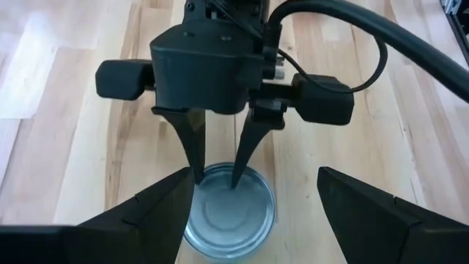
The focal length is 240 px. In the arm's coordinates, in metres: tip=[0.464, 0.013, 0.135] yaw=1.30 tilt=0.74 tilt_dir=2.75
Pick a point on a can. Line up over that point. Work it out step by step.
Can: pixel (228, 215)
Spot straight below the gripper: (233, 203)
Error right in the picture ≈ -0.005 m
Error up in the picture ≈ -0.012 m
Picture right, in the arm's axes = (cos(yaw), sin(yaw)) = (cos(1.30), sin(1.30)) = (0.267, 0.964)
Picture up, in the arm's axes = (-sin(yaw), cos(yaw)) = (-0.964, 0.267)
Move = error right × picture right + error up × picture up = -0.005 × (0.267, 0.964) + (-0.012) × (-0.964, 0.267) = (0.010, -0.008) m
Target = tip + move = (0.464, 0.013) + (0.010, -0.008) = (0.474, 0.005) m
Length of the move = √(0.010² + (-0.008)²) = 0.013 m
Lined up already (within 0.02 m)? 0.013 < 0.02, so yes
